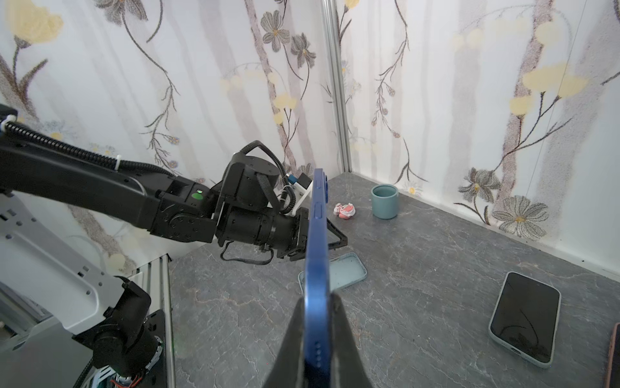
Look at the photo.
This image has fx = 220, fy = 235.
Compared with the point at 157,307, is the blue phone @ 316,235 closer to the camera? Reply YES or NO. YES
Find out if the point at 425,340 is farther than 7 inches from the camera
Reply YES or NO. YES
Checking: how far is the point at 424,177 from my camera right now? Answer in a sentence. The range from the camera to the point at 424,177 is 27.7 inches.
